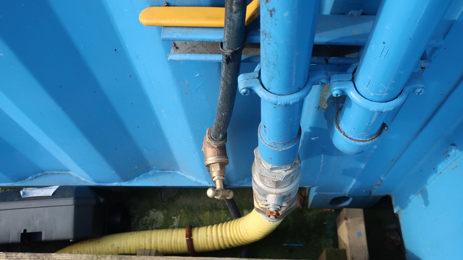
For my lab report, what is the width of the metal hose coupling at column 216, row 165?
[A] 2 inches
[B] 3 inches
A
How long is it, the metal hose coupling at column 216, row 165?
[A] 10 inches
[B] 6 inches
B
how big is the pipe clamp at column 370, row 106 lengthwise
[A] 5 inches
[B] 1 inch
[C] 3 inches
A
